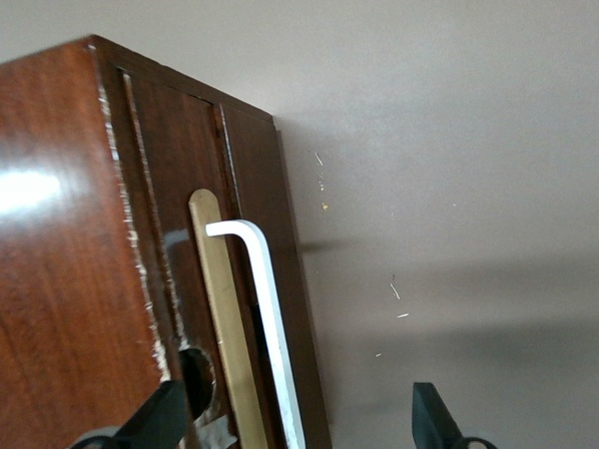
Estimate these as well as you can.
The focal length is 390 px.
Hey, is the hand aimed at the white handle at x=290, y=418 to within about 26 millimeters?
no
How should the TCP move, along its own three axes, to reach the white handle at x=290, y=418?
9 millimeters to the left, then 46 millimeters down, then 60 millimeters forward
